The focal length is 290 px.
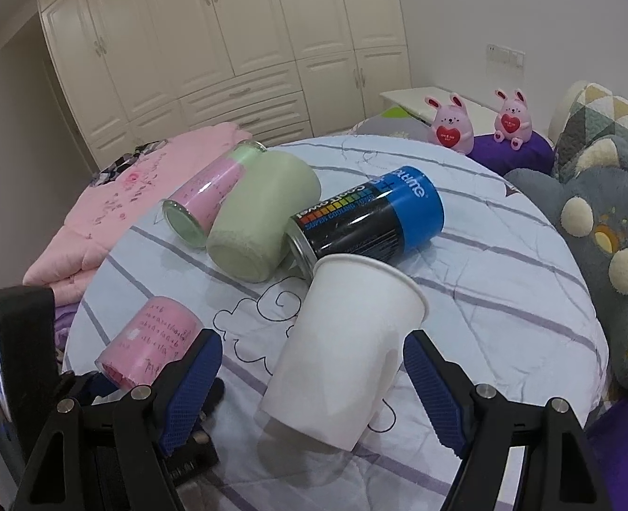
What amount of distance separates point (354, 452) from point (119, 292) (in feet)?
0.951

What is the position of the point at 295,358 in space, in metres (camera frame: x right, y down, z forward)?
(-0.008, 0.048, 0.129)

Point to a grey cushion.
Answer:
(616,243)

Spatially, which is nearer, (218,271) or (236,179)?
(218,271)

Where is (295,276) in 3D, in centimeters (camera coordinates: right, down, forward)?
(-1.6, 1.7, 24.1)

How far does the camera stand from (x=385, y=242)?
0.639ft

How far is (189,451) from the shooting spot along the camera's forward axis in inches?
4.11

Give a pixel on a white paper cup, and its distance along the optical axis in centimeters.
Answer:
(345, 351), 12.4 centimeters

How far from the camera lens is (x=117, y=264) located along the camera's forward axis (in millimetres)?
315

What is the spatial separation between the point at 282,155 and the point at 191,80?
69.74 inches

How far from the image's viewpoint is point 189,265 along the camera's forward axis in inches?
11.06

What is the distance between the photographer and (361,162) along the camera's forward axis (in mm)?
357

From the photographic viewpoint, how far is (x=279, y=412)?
0.373 feet

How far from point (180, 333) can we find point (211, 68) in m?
1.878

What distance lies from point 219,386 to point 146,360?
0.179ft

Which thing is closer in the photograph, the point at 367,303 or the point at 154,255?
the point at 367,303

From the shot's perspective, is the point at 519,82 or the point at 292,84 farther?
the point at 292,84

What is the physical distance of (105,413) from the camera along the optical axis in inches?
2.33

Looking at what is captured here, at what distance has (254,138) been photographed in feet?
6.020
